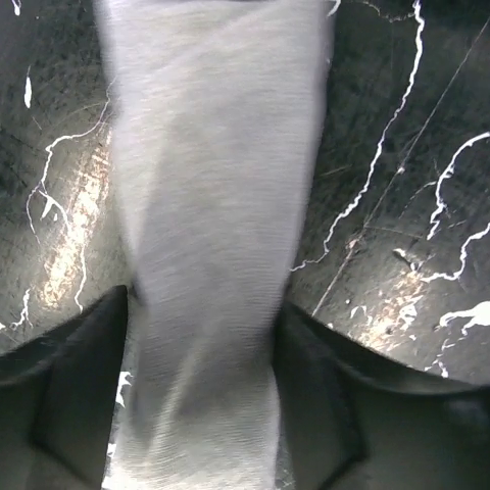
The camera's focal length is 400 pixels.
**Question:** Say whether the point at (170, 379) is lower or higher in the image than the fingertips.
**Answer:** lower

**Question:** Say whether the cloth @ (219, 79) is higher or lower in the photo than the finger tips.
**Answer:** higher

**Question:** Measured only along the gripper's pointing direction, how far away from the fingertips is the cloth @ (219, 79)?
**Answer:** about 1.8in

